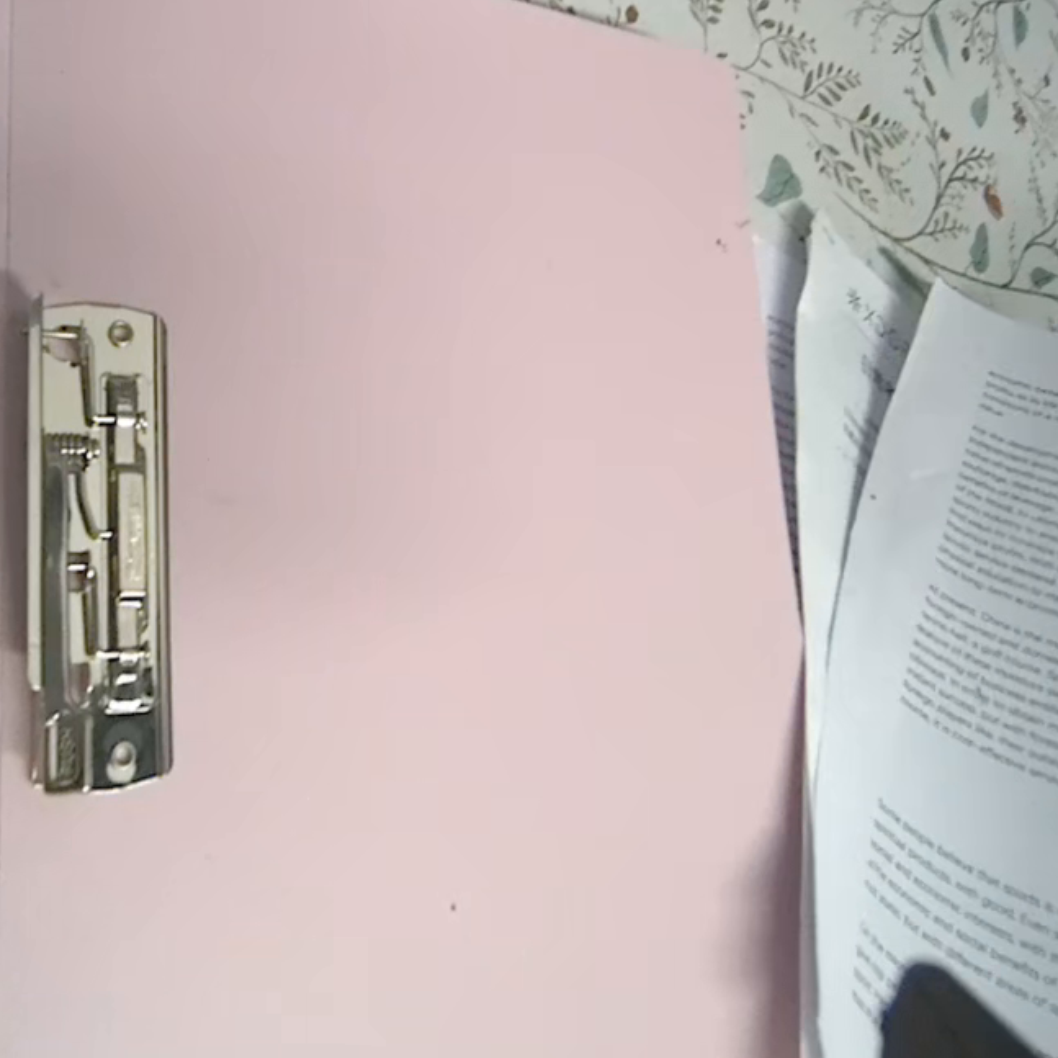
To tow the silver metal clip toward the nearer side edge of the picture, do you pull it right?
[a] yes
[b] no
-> [b] no
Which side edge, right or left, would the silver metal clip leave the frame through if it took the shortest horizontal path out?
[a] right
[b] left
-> [b] left
